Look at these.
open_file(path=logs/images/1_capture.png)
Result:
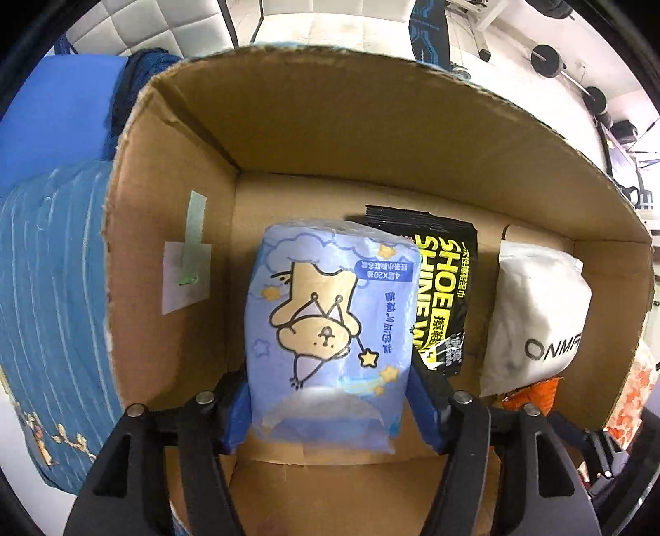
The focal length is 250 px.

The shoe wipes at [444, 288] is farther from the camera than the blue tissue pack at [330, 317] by 2 inches.
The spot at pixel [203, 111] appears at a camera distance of 3 inches.
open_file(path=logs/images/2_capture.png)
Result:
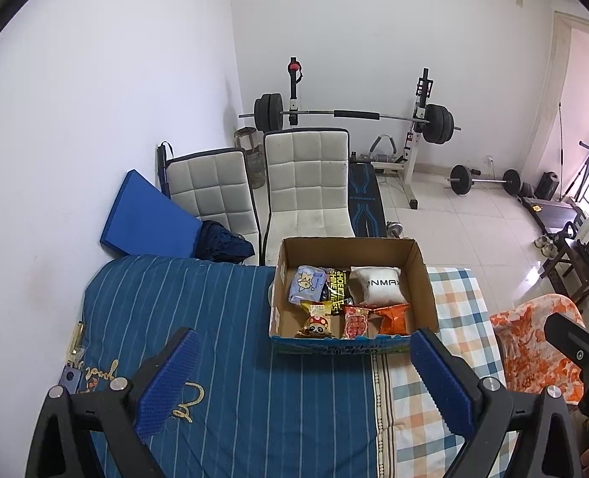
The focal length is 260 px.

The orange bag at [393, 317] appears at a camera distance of 20 inches.
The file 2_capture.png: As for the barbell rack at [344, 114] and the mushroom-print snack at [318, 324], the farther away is the barbell rack.
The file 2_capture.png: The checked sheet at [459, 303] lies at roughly 22 inches from the camera.
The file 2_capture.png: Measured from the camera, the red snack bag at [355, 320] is 21 inches away.
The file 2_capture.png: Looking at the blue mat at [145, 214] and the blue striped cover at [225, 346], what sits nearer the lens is the blue striped cover.
